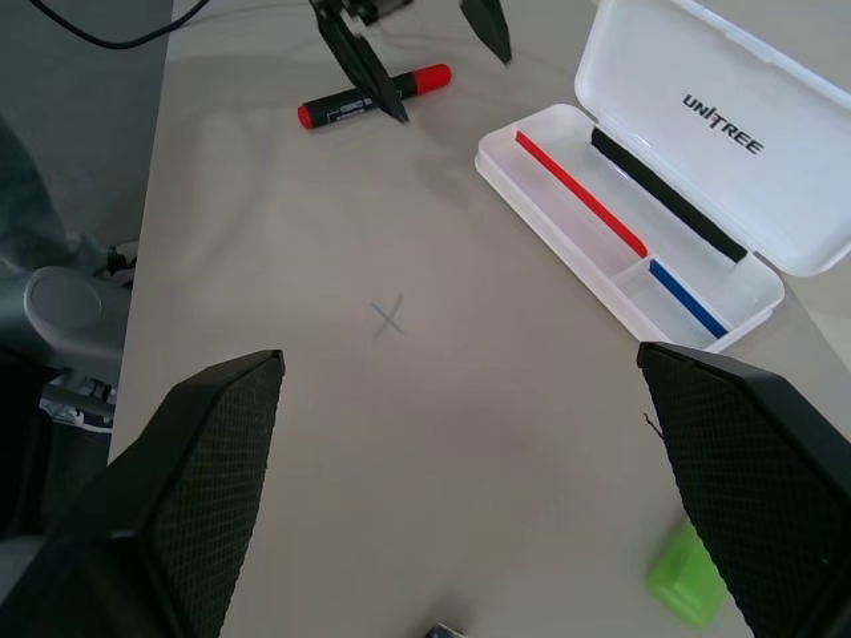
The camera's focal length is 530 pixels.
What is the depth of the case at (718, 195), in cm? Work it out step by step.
Real size ≈ 19.3 cm
Endpoints: (577, 74), (810, 274)
Size in the image = sqrt((810 - 577)^2 + (274 - 74)^2) = 307 px
Distance = focal length * real size / size in the image = 530 * 19.3 / 307 = 33.3 cm
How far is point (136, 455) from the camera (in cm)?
6.4
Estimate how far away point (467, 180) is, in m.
0.38
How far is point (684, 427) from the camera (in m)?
0.09
